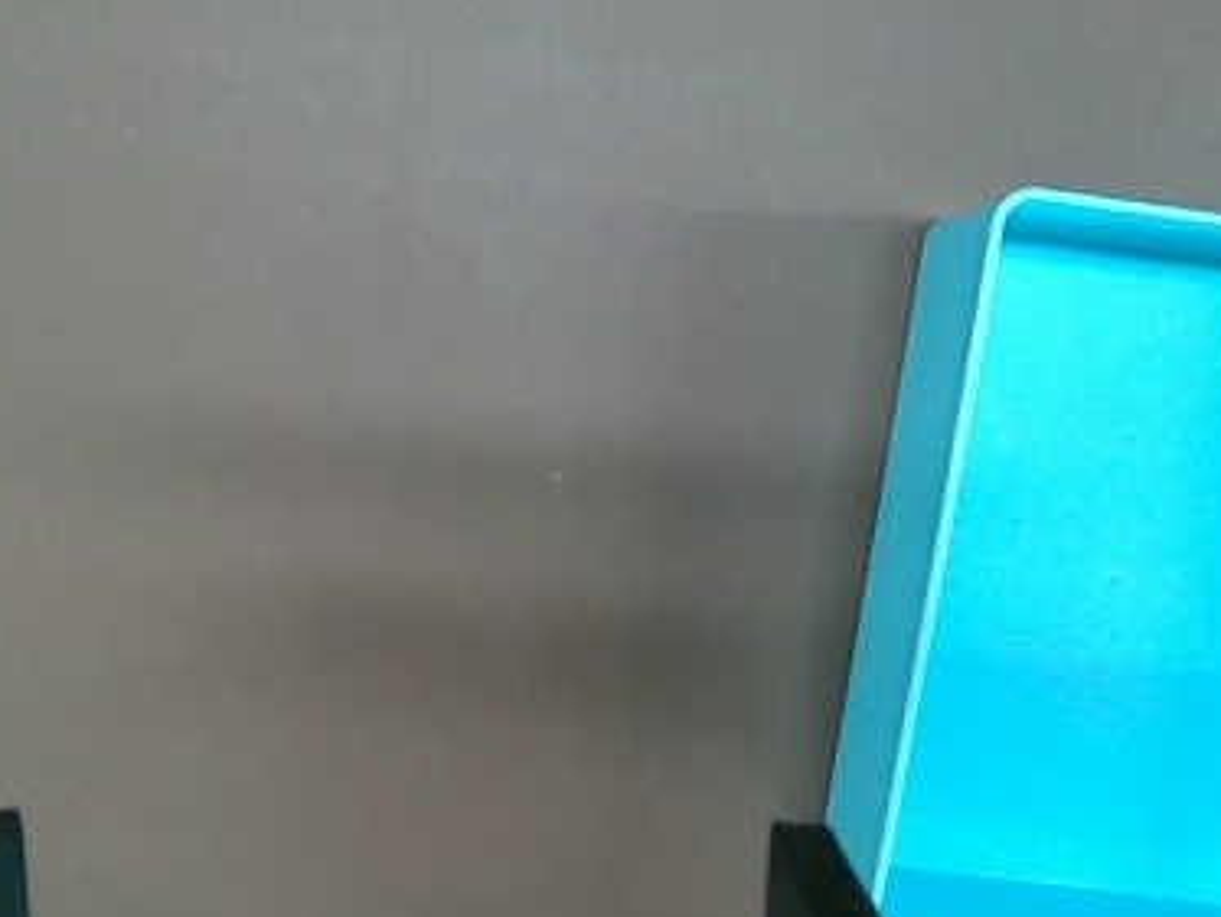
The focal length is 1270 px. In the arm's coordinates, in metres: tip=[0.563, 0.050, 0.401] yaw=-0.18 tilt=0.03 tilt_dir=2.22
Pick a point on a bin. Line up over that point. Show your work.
Bin: at (905, 582)
Spot straight below the gripper: (477, 439)
Offset right in the image ≈ 0.173 m
Offset up in the image ≈ -0.053 m
Image right, in the arm's axes = (cos(yaw), sin(yaw)) = (cos(-0.18), sin(-0.18)) = (0.984, -0.179)
Image up, in the arm's axes = (-sin(yaw), cos(yaw)) = (0.179, 0.984)
Move = offset right × image right + offset up × image up = 0.173 × (0.984, -0.179) + (-0.053) × (0.179, 0.984) = (0.161, -0.083) m
New position = tip + move = (0.563, 0.050) + (0.161, -0.083) = (0.724, -0.033) m
Distance to move = √(0.161² + (-0.083)²) = 0.181 m
Lined up already (within 0.02 m)? 0.181 ≥ 0.02, so no
